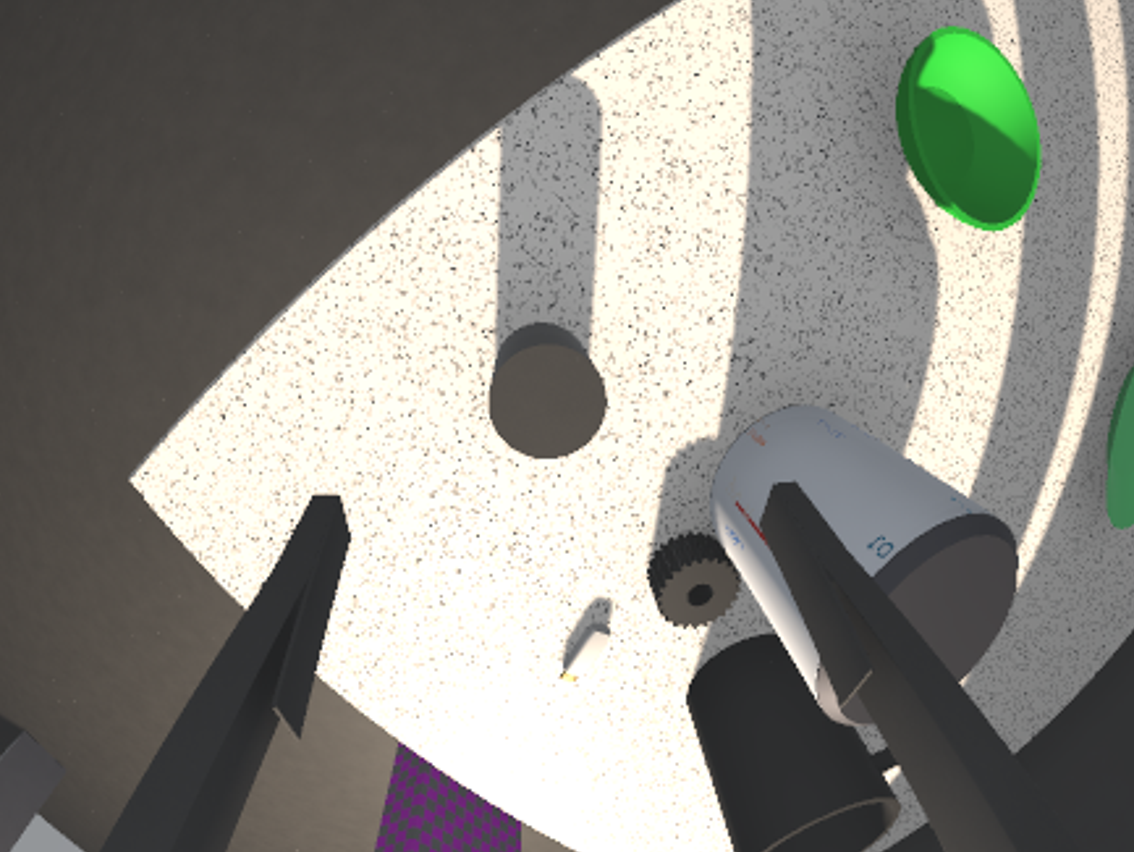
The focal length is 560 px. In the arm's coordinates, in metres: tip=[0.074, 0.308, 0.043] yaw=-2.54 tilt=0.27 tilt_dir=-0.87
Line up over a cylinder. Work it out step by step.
Cylinder: at (546, 391)
Where the gripper would land: (546, 408)
Gap right in the image ~ 0.000 m
Gap up in the image ~ 0.005 m
Image right, in the arm's axes = (cos(yaw), sin(yaw)) = (cos(-2.54), sin(-2.54)) = (-0.824, -0.566)
Image up, in the arm's axes = (-sin(yaw), cos(yaw)) = (0.566, -0.824)
Move = gap right * image right + gap up * image up = 0.000 * (-0.824, -0.566) + 0.005 * (0.566, -0.824) = (0.003, -0.004) m
New position = tip + move = (0.074, 0.308) + (0.003, -0.004) = (0.077, 0.304) m
Length of the move = sqrt(0.003**2 + (-0.004)**2) = 0.005 m
Lined up to begin with (within 0.02 m)? 0.005 < 0.02, so yes
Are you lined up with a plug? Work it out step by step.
Plug: at (585, 651)
Where the gripper would land: (546, 408)
Gap right in the image ~ 0.021 m
Gap up in the image ~ -0.126 m
Image right, in the arm's axes = (cos(yaw), sin(yaw)) = (cos(-2.54), sin(-2.54)) = (-0.824, -0.566)
Image up, in the arm's axes = (-sin(yaw), cos(yaw)) = (0.566, -0.824)
Move = gap right * image right + gap up * image up = 0.021 * (-0.824, -0.566) + (-0.126) * (0.566, -0.824) = (-0.089, 0.092) m
New position = tip + move = (0.074, 0.308) + (-0.089, 0.092) = (-0.015, 0.400) m
Length of the move = sqrt((-0.089)**2 + 0.092**2) = 0.128 m
Lined up (within 0.02 m)? 0.128 >= 0.02, so no
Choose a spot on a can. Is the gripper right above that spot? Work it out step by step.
Can: at (881, 525)
Where the gripper would land: (546, 408)
Gap right in the image ~ 0.085 m
Gap up in the image ~ -0.019 m
Image right, in the arm's axes = (cos(yaw), sin(yaw)) = (cos(-2.54), sin(-2.54)) = (-0.824, -0.566)
Image up, in the arm's axes = (-sin(yaw), cos(yaw)) = (0.566, -0.824)
Move = gap right * image right + gap up * image up = 0.085 * (-0.824, -0.566) + (-0.019) * (0.566, -0.824) = (-0.081, -0.032) m
New position = tip + move = (0.074, 0.308) + (-0.081, -0.032) = (-0.007, 0.276) m
Length of the move = sqrt((-0.081)**2 + (-0.032)**2) = 0.087 m
Lined up (within 0.02 m)? 0.087 >= 0.02, so no
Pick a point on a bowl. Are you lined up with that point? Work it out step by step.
Bowl: at (967, 129)
Where the gripper would land: (546, 408)
Gap right in the image ~ 0.195 m
Gap up in the image ~ 0.112 m
Image right, in the arm's axes = (cos(yaw), sin(yaw)) = (cos(-2.54), sin(-2.54)) = (-0.824, -0.566)
Image up, in the arm's axes = (-sin(yaw), cos(yaw)) = (0.566, -0.824)
Move = gap right * image right + gap up * image up = 0.195 * (-0.824, -0.566) + 0.112 * (0.566, -0.824) = (-0.097, -0.203) m
New position = tip + move = (0.074, 0.308) + (-0.097, -0.203) = (-0.023, 0.105) m
Length of the move = sqrt((-0.097)**2 + (-0.203)**2) = 0.225 m
Lined up (within 0.02 m)? 0.225 >= 0.02, so no
